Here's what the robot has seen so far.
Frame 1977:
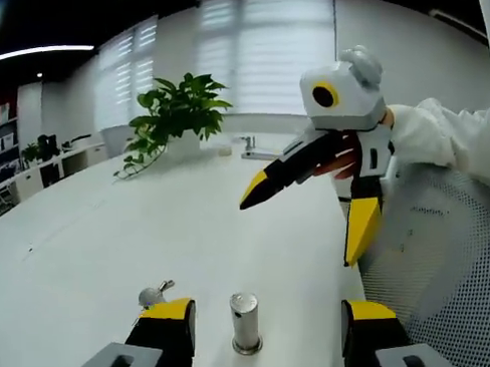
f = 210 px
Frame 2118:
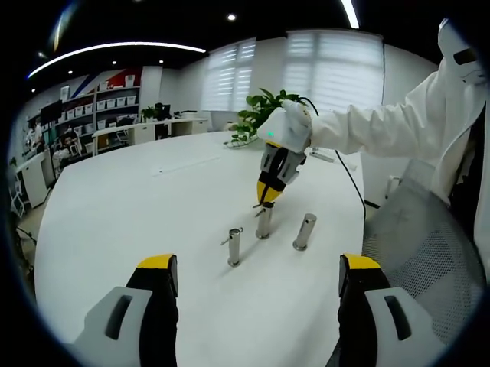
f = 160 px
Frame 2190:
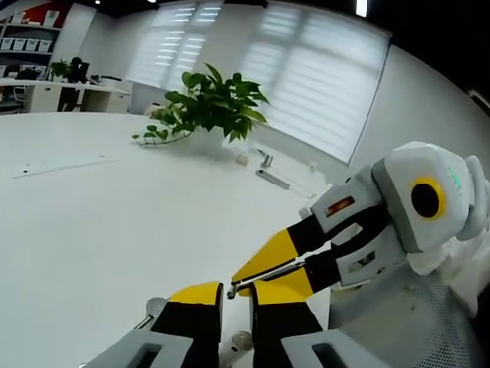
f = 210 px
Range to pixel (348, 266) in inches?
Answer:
4.9
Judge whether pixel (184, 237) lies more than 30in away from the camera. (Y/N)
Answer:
N
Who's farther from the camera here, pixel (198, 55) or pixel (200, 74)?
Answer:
pixel (198, 55)
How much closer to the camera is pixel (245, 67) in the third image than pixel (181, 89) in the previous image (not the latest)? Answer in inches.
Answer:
65.1
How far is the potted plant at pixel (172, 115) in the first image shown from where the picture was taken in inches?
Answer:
28.4
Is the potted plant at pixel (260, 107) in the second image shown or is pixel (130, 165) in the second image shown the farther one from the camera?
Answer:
potted plant at pixel (260, 107) in the second image shown
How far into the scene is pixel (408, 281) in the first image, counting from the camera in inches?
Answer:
6.7
